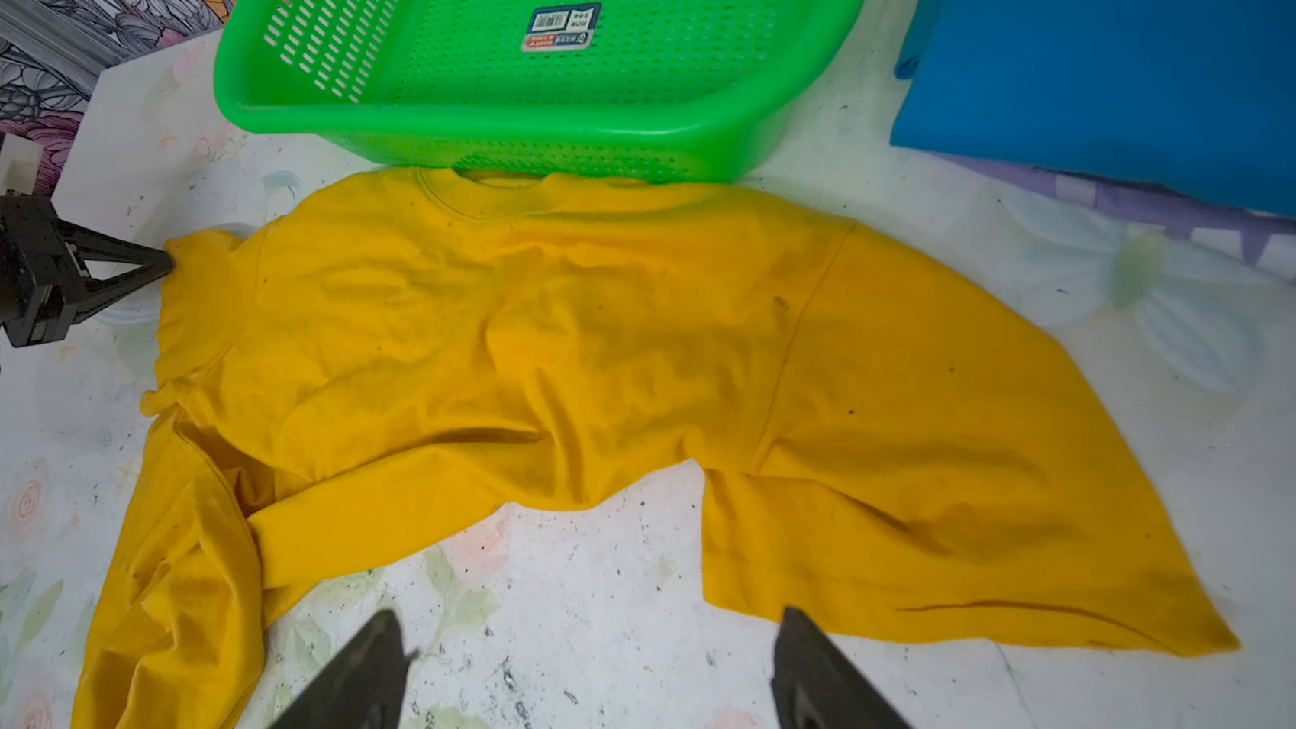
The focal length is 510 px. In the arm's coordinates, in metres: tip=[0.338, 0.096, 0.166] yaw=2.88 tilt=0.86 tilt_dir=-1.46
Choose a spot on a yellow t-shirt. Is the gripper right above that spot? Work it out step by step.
Yellow t-shirt: at (456, 344)
Where the gripper would land: (715, 568)
Gap right in the picture ≈ -0.130 m
Gap up in the picture ≈ 0.108 m
Picture right, in the arm's axes = (cos(yaw), sin(yaw)) = (cos(2.88), sin(2.88)) = (-0.966, 0.259)
Picture up, in the arm's axes = (-sin(yaw), cos(yaw)) = (-0.259, -0.966)
Move = gap right × picture right + gap up × picture up = -0.130 × (-0.966, 0.259) + 0.108 × (-0.259, -0.966) = (0.098, -0.138) m
Goal = tip + move = (0.338, 0.096) + (0.098, -0.138) = (0.436, -0.042) m
Distance to move = √(0.098² + (-0.138)²) = 0.169 m
Lined up (within 0.02 m)? 0.169 ≥ 0.02, so no
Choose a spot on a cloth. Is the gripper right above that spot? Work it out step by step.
Cloth: at (1117, 45)
Where the gripper would land: (715, 568)
Gap right in the picture ≈ 0.163 m
Gap up in the picture ≈ 0.169 m
Picture right, in the arm's axes = (cos(yaw), sin(yaw)) = (cos(2.88), sin(2.88)) = (-0.966, 0.259)
Picture up, in the arm's axes = (-sin(yaw), cos(yaw)) = (-0.259, -0.966)
Move = gap right × picture right + gap up × picture up = 0.163 × (-0.966, 0.259) + 0.169 × (-0.259, -0.966) = (-0.201, -0.121) m
Goal = tip + move = (0.338, 0.096) + (-0.201, -0.121) = (0.137, -0.025) m
Distance to move = √((-0.201)² + (-0.121)²) = 0.235 m
Lined up (within 0.02 m)? 0.235 ≥ 0.02, so no
